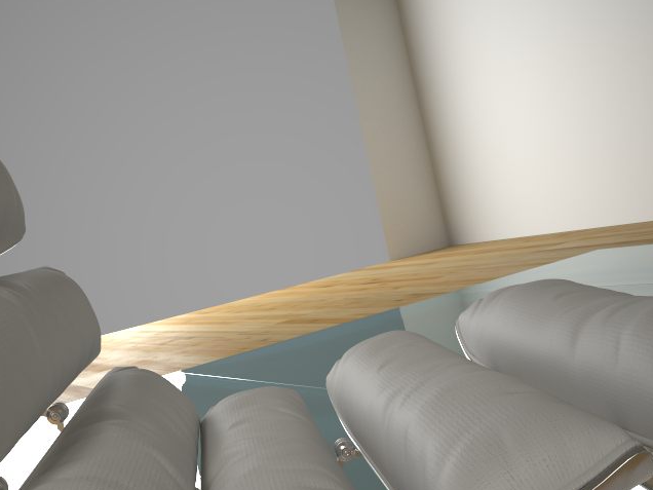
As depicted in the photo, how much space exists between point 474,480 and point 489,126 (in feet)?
22.6

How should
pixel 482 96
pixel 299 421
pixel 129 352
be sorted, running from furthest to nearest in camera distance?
pixel 482 96
pixel 129 352
pixel 299 421

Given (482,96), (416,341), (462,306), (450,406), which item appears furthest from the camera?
(482,96)

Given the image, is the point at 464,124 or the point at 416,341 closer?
the point at 416,341

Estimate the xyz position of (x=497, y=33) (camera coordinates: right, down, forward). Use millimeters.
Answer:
(1292, -1605, 6959)

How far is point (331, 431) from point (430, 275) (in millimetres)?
3452

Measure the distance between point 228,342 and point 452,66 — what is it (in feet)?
12.9

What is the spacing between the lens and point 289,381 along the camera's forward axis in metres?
2.95

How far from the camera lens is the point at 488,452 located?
0.55m

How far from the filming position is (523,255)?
5.65 metres

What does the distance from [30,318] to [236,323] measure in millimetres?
4550

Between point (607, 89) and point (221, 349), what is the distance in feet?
11.6

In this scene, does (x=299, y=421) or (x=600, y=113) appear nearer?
(x=299, y=421)

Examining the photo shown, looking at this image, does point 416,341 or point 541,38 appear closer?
point 416,341

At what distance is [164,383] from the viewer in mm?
903

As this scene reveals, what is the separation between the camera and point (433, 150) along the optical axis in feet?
25.7

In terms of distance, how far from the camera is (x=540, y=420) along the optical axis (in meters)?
0.56

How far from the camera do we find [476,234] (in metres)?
7.60

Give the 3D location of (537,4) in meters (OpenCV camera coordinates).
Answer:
(1.51, -1.72, 6.59)

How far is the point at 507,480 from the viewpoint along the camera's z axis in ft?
1.75

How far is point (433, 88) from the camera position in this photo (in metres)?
7.67

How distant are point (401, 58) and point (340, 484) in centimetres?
742

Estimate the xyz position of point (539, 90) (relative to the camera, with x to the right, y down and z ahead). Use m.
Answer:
(1.55, -1.13, 6.74)
